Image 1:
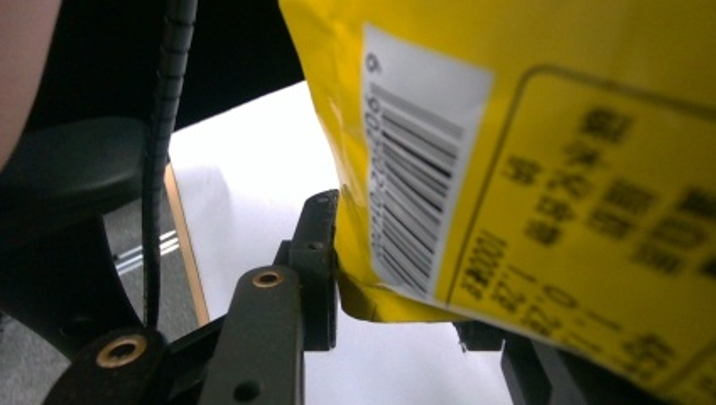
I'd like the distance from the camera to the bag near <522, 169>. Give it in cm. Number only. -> 4.2
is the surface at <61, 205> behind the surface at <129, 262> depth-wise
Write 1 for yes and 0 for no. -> 0
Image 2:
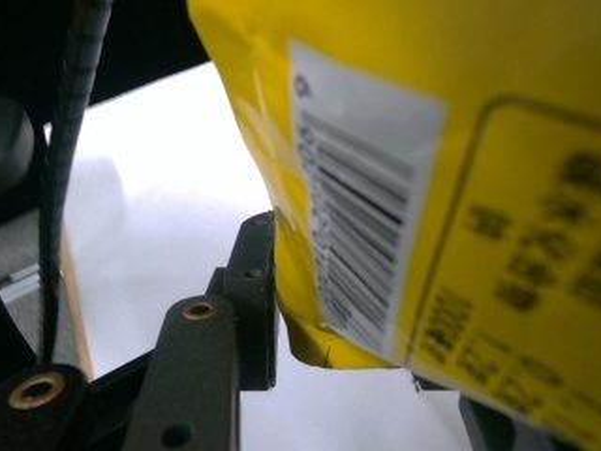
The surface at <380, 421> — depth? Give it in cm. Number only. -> 15.5
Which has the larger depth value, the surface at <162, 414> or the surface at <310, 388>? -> surface at <310, 388>
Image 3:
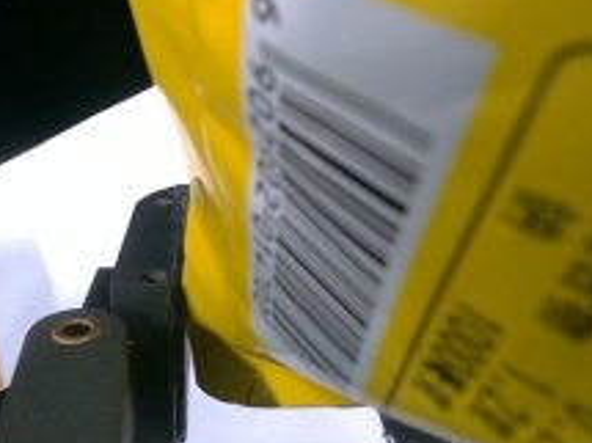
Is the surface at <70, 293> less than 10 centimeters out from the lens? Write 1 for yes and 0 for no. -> 0
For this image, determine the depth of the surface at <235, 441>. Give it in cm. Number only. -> 21.3
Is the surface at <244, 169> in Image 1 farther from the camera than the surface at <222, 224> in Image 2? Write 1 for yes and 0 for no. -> 1
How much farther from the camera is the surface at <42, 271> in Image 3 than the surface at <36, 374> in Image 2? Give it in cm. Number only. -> 22.7
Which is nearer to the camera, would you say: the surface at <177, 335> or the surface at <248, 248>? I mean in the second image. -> surface at <177, 335>
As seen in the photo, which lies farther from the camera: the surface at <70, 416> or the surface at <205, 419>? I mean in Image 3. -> surface at <205, 419>
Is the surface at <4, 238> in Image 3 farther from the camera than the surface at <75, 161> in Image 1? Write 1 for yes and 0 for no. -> 1
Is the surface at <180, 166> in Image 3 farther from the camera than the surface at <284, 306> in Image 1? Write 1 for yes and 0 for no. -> 1
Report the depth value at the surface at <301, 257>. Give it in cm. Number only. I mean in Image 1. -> 8.3
